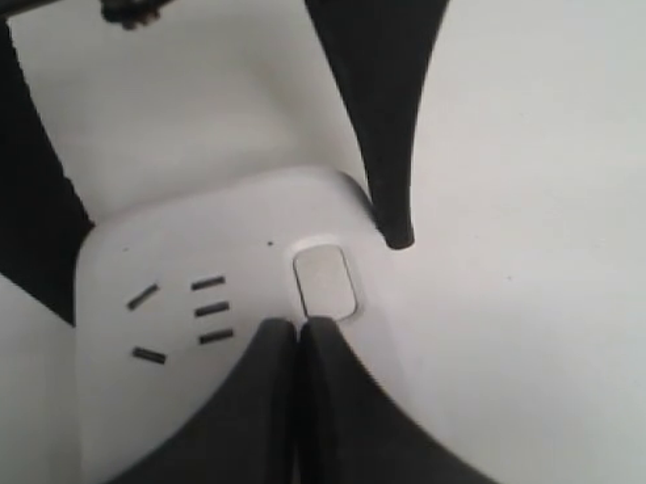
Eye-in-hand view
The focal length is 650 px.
the surface at x=566, y=108 vs the surface at x=327, y=373 closest	surface at x=327, y=373
the surface at x=629, y=194 distance from the surface at x=619, y=151 (mm)	13
farthest of the surface at x=629, y=194 and the surface at x=554, y=445	surface at x=629, y=194
